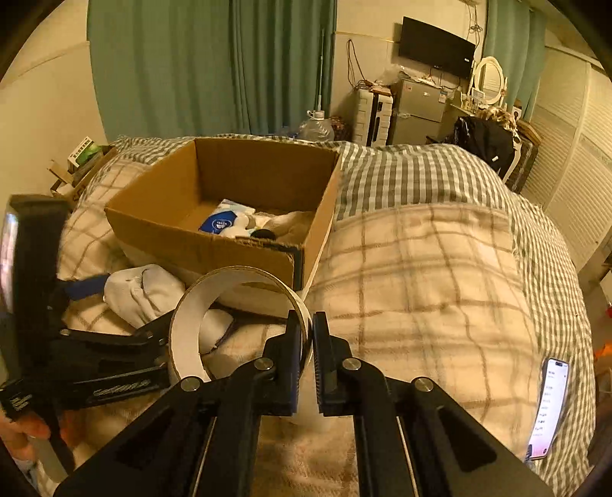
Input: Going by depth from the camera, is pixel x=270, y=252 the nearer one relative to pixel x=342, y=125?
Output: Yes
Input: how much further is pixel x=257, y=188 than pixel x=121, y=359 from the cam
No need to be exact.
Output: 23 centimeters
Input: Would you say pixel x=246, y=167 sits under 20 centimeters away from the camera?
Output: No
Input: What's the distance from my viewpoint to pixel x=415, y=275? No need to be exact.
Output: 21 centimeters
